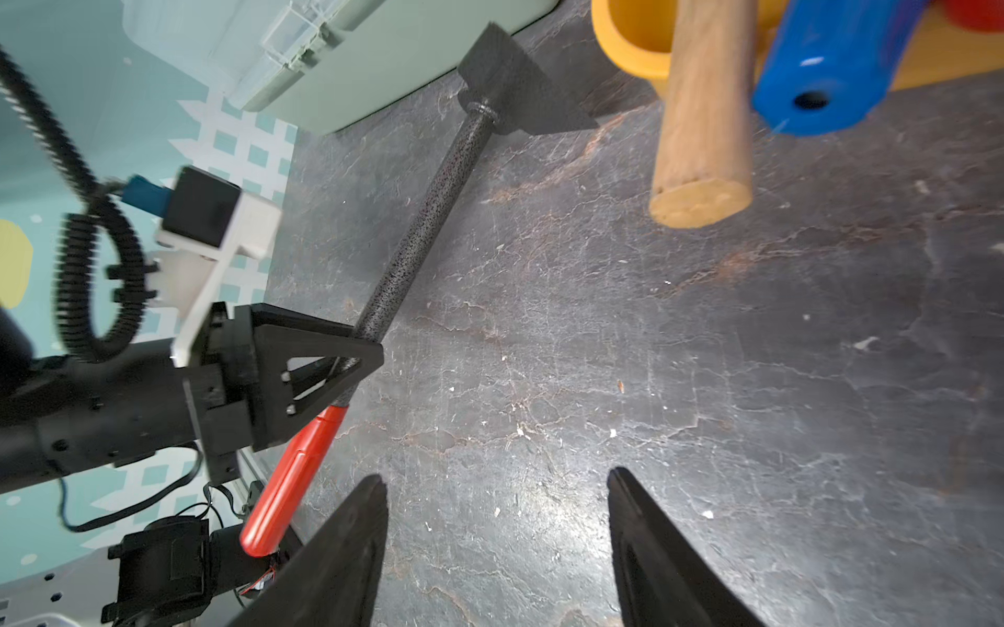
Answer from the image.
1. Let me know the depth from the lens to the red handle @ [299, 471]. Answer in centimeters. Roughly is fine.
24 centimeters
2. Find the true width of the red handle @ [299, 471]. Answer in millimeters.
26 millimeters
